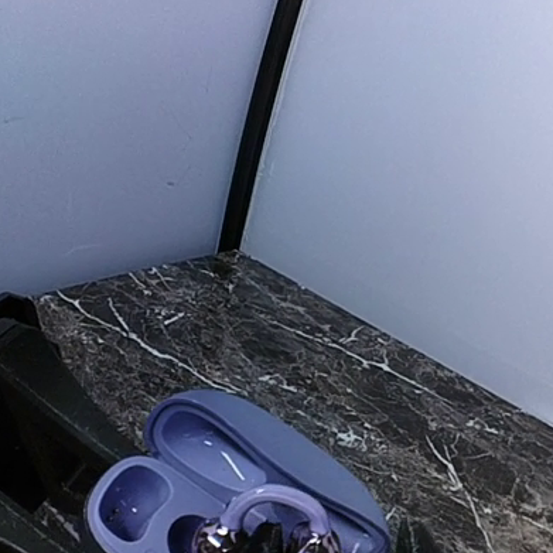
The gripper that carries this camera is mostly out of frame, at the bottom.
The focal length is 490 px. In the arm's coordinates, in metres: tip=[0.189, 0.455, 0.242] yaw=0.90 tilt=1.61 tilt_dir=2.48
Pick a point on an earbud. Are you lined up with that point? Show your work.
Earbud: pixel (314, 545)
Spot straight below the gripper: (339, 544)
Error right in the image ≈ -0.006 m
Error up in the image ≈ -0.006 m
Image right, in the arm's axes = (cos(yaw), sin(yaw)) = (cos(0.90), sin(0.90)) = (0.622, 0.783)
Image up, in the arm's axes = (-sin(yaw), cos(yaw)) = (-0.783, 0.622)
Move = error right × image right + error up × image up = -0.006 × (0.622, 0.783) + (-0.006) × (-0.783, 0.622) = (0.001, -0.008) m
Goal = tip + move = (0.189, 0.455) + (0.001, -0.008) = (0.190, 0.447) m
Distance to move = √(0.001² + (-0.008)²) = 0.008 m
Lined up (within 0.02 m)? 0.008 < 0.02, so yes
